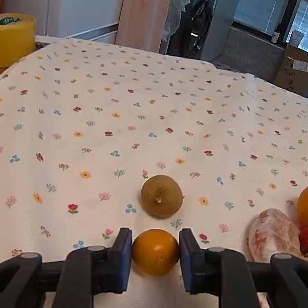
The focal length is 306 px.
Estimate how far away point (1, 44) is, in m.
0.304
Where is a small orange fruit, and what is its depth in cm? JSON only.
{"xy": [155, 250], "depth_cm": 13.9}
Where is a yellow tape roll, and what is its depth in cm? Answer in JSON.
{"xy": [5, 40], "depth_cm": 30.4}
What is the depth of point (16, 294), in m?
0.069
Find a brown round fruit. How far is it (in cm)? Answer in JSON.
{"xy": [161, 195], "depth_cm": 19.0}
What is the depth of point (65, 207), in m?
0.189
